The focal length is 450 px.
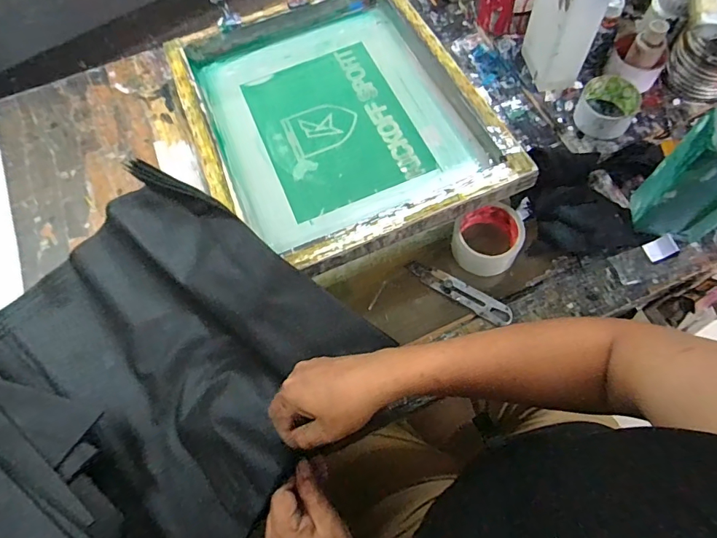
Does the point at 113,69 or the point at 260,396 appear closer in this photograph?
the point at 260,396

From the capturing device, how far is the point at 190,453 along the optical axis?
53.9 cm

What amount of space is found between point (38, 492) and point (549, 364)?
48.2 centimetres

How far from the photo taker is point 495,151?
0.614 metres

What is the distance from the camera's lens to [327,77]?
29.21 inches

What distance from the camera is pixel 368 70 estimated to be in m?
0.742

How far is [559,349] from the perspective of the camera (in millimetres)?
382

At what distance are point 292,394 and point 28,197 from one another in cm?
58.5

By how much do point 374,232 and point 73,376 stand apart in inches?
16.84

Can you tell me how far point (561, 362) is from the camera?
38.1cm

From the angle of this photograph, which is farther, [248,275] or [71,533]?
[248,275]

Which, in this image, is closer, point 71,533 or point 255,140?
point 71,533

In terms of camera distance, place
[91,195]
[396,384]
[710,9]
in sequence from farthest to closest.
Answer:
[91,195] → [710,9] → [396,384]

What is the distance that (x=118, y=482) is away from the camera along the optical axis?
1.701 ft

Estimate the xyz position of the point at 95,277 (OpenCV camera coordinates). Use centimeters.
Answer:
(-36.0, 1.2, 65.3)

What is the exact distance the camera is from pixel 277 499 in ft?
1.472

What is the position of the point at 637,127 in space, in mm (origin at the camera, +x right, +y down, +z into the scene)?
(426, -216, 654)

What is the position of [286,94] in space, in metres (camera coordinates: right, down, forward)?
(-0.112, -0.278, 0.731)

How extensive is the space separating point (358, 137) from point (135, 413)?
0.475 metres

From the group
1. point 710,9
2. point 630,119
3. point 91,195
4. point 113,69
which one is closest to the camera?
point 710,9

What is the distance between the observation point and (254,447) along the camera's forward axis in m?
0.486

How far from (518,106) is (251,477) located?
2.109ft

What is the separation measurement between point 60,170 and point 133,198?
0.699 feet
